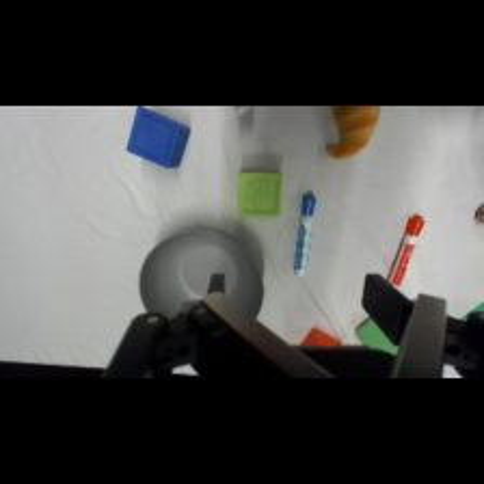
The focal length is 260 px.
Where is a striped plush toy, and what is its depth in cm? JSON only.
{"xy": [357, 124], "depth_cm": 32.0}
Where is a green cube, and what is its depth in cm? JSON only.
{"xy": [260, 193], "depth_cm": 33.1}
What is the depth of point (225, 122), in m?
0.354
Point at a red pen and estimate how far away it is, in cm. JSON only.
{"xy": [415, 223], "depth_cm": 36.5}
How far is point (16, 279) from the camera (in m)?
0.441
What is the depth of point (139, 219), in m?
0.399
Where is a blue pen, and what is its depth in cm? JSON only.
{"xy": [303, 247], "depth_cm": 38.5}
